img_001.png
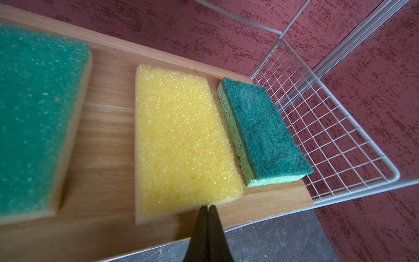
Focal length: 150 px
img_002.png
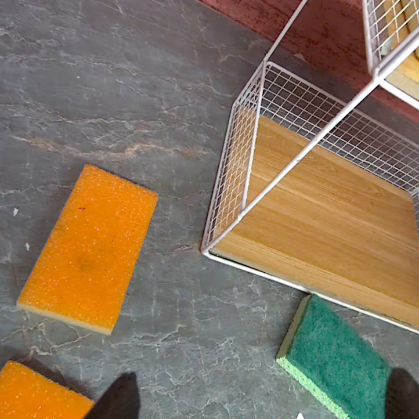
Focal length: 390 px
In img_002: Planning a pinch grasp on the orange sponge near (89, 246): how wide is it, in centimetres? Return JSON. {"answer_cm": 6.7}
